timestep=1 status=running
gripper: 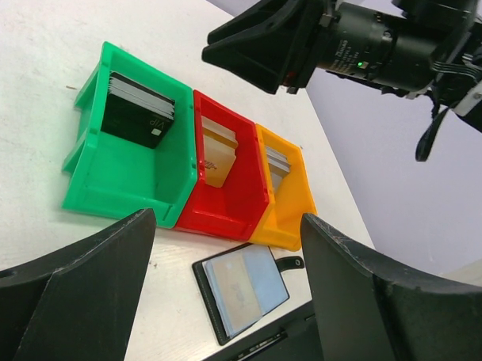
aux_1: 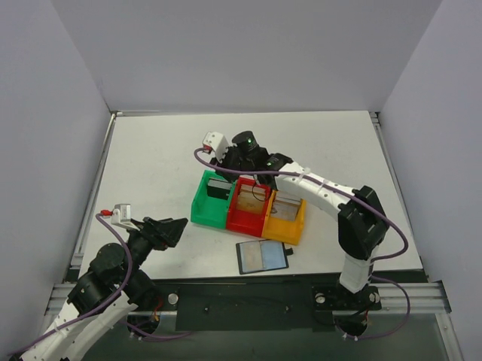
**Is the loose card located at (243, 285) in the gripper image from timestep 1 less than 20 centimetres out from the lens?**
no

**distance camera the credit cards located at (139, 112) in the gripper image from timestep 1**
36.9 centimetres

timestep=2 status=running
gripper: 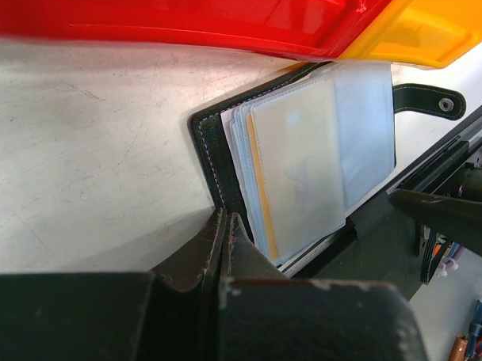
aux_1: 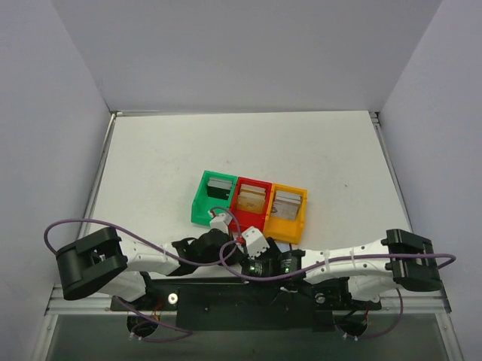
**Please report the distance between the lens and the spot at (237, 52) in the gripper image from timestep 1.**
28.6 centimetres

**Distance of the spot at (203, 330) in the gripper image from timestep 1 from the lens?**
36.0 centimetres

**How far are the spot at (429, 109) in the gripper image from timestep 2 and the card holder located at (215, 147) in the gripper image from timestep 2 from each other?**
17.2 centimetres

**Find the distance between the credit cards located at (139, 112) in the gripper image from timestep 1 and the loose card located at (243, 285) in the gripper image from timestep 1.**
26.0 centimetres

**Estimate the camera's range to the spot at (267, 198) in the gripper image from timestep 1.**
42.5 centimetres

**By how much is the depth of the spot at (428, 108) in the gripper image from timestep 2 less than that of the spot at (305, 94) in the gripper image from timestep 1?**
72.2 centimetres

